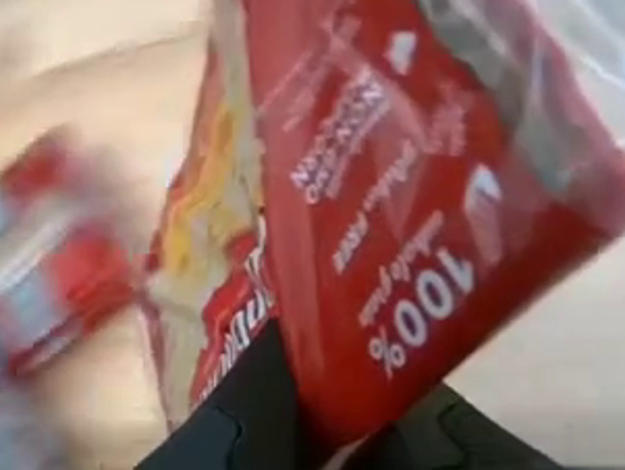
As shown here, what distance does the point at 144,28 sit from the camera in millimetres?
391

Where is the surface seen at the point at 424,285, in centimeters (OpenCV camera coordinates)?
(1.1, 0.5, 7.1)

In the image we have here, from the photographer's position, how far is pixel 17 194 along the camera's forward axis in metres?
0.379

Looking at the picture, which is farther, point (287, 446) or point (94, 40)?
point (94, 40)

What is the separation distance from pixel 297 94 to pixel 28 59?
1.279ft

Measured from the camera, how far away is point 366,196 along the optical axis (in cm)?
7.4

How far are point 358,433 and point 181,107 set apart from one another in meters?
0.314

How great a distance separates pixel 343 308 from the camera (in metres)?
0.076

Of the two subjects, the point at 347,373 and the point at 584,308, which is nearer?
the point at 347,373

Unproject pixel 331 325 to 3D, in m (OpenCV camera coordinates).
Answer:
(0.002, 0.010, 0.077)

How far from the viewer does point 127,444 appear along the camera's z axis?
316 millimetres

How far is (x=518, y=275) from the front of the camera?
0.215 feet

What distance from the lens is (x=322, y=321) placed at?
0.256 feet

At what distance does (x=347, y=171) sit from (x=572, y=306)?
23.3 cm

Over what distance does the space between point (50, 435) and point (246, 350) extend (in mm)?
283

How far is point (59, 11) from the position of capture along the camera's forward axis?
41.6 cm

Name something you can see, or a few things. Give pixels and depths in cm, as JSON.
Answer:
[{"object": "popcorn bag", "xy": [401, 186], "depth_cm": 7.2}]

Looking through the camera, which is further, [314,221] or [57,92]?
[57,92]
